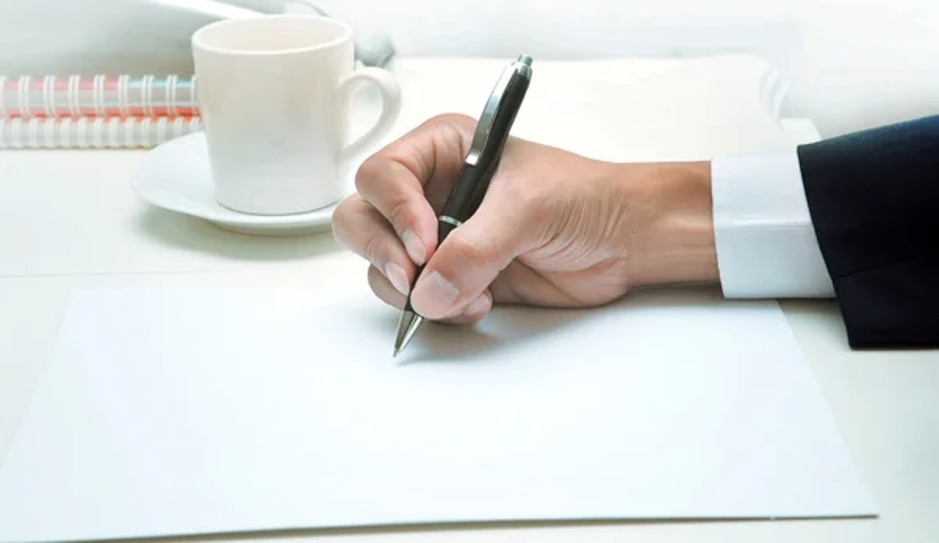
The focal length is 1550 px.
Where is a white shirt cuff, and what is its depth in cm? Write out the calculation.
Position in the image: (766, 229)
Edge pixels: (742, 155), (786, 296)
Apparent size = √((786 - 742)² + (296 - 155)²) = 148 px
Actual size ≈ 6.8 cm
Depth = focal length × actual size / apparent size = 1550 × 6.8 / 148 = 71.2 cm
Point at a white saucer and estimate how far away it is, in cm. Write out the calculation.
Position in the image: (196, 194)
Edge pixels: (141, 165), (324, 230)
Apparent size = √((324 - 141)² + (230 - 165)²) = 194 px
Actual size ≈ 9.8 cm
Depth = focal length × actual size / apparent size = 1550 × 9.8 / 194 = 78.3 cm
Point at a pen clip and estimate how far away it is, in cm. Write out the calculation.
Position in the image: (495, 107)
Edge pixels: (467, 163), (521, 55)
Apparent size = √((521 - 467)² + (163 - 55)²) = 121 px
Actual size ≈ 5.4 cm
Depth = focal length × actual size / apparent size = 1550 × 5.4 / 121 = 69.2 cm
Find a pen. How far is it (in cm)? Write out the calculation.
Position in the image: (476, 171)
Edge pixels: (395, 356), (526, 55)
Apparent size = √((526 - 395)² + (356 - 55)²) = 328 px
Actual size ≈ 14.5 cm
Depth = focal length × actual size / apparent size = 1550 × 14.5 / 328 = 68.5 cm
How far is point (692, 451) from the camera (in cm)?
60.0
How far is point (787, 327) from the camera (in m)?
0.683
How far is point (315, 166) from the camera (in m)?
0.754
